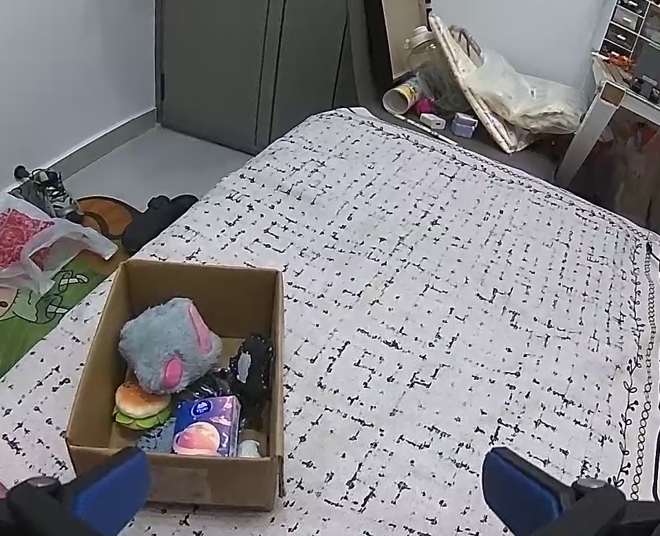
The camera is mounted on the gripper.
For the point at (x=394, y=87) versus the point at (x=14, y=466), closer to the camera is the point at (x=14, y=466).
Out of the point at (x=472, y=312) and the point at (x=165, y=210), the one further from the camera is the point at (x=165, y=210).
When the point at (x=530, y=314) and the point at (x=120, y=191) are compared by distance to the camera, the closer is the point at (x=530, y=314).
